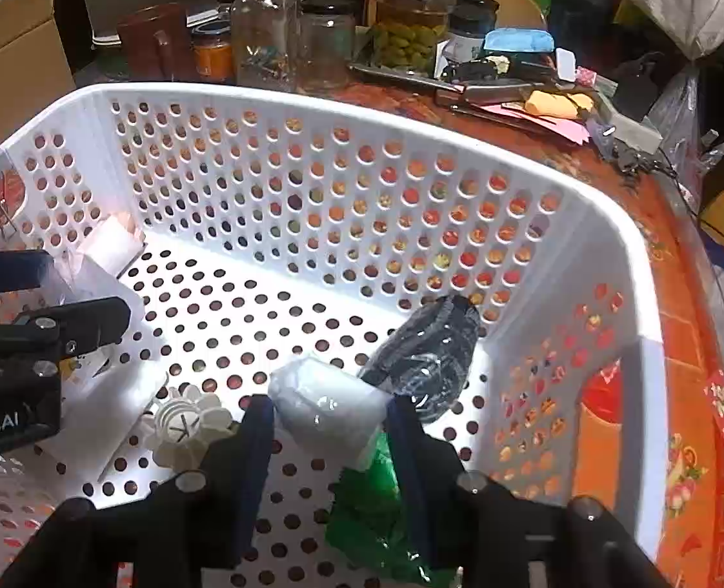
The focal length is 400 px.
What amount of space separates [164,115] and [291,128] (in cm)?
7.8

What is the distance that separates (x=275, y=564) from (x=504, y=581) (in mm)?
136

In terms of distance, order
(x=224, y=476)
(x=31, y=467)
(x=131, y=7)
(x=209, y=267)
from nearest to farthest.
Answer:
(x=224, y=476) < (x=31, y=467) < (x=209, y=267) < (x=131, y=7)

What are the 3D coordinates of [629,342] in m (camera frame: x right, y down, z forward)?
(0.086, 0.015, 0.105)

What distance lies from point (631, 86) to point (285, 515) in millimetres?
609

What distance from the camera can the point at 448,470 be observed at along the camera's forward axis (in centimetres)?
8.7

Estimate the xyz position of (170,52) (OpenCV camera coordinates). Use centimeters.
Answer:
(-19.9, -26.2, 33.2)

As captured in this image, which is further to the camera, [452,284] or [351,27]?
[351,27]

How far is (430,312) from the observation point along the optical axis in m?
0.194

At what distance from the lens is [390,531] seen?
0.152 metres

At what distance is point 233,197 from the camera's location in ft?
0.689

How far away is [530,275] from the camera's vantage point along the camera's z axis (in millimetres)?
176

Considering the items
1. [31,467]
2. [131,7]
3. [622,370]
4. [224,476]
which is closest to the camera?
[224,476]

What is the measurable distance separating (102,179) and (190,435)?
0.171 m

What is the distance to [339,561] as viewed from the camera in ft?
0.492

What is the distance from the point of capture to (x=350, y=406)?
11.2cm

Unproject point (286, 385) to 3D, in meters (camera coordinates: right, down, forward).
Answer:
(-0.022, 0.027, 0.115)

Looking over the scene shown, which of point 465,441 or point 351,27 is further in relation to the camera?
point 351,27

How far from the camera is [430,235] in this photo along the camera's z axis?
18.6 cm

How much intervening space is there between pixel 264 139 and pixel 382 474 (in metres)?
0.165

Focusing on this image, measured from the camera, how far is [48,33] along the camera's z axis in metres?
0.288

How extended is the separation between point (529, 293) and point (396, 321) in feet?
0.260

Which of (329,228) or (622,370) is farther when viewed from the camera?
(329,228)
